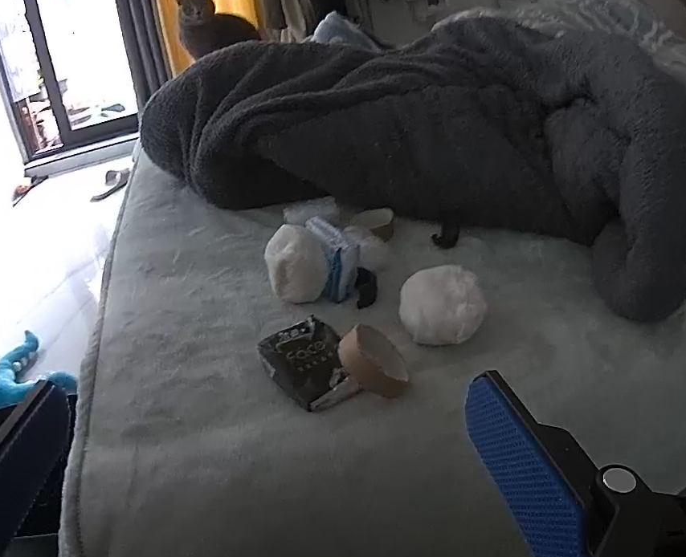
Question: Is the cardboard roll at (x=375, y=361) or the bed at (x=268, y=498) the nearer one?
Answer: the bed

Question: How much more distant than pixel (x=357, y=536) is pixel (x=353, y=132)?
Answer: 0.290 metres

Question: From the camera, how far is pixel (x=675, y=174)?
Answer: 0.286 metres

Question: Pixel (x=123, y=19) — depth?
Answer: 1.767 metres

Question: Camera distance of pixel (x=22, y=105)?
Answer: 2.107 metres

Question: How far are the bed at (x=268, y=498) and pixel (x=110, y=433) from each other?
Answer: 0.139 metres

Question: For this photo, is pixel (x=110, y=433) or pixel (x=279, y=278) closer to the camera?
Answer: pixel (x=110, y=433)

